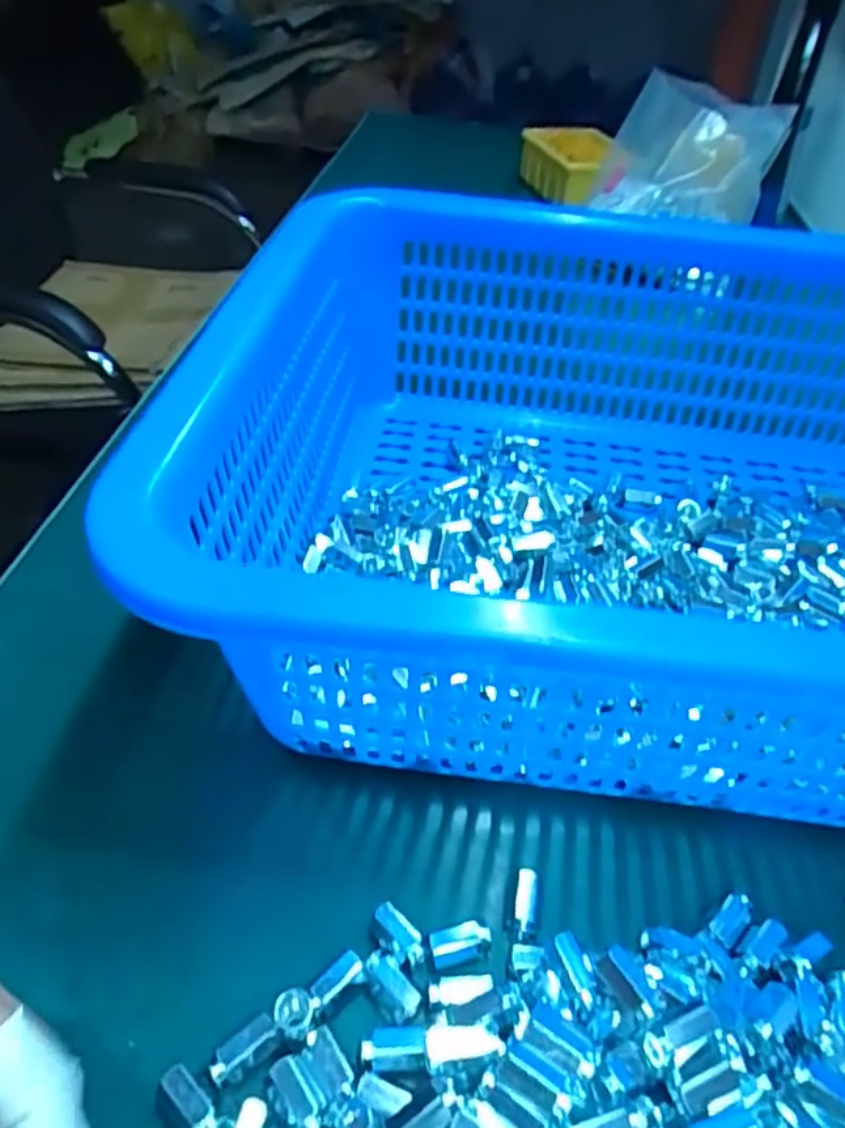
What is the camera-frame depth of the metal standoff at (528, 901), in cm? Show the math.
Opposite edges: (528, 868), (522, 942)
Physical size across the view ≈ 2.7 cm
Size in the image = √((528 − 522)² + (942 − 868)²) = 74 px
Focal length ≈ 760 px
Depth = focal length × physical size / size in the image = 760 × 2.7 / 74 = 27.7 cm
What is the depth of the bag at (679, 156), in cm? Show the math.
Opposite edges: (614, 136), (765, 177)
Physical size across the view ≈ 14.5 cm
Size in the image = √((765 − 614)² + (177 − 136)²) = 156 px
Depth = focal length × physical size / size in the image = 760 × 14.5 / 156 = 70.6 cm
